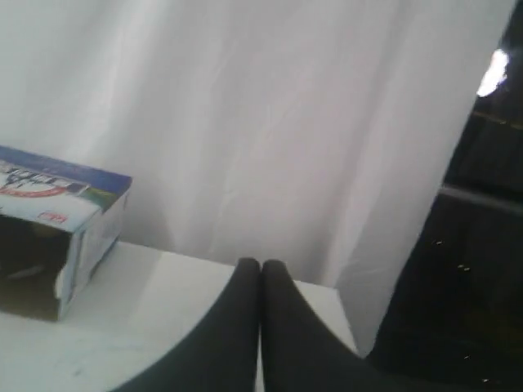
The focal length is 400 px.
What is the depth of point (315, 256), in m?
0.820
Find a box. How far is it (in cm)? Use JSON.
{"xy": [62, 207], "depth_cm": 51.5}
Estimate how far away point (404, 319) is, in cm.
186.8
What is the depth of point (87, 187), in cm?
58.6
